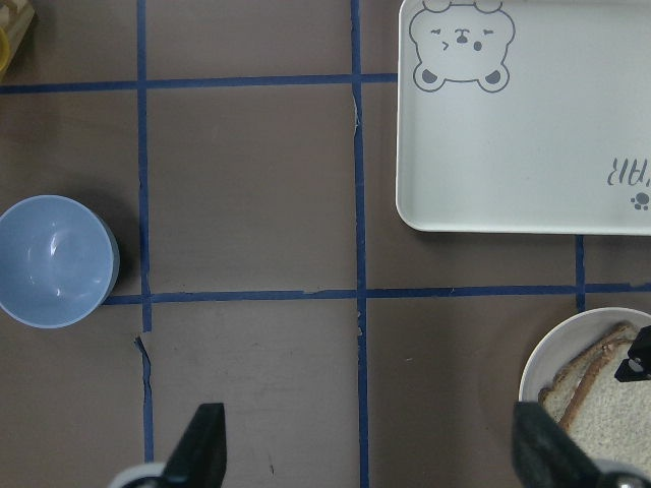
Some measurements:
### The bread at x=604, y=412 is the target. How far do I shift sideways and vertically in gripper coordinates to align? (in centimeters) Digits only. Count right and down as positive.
(26.4, 14.5)

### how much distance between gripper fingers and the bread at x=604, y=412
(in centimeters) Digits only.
42.6

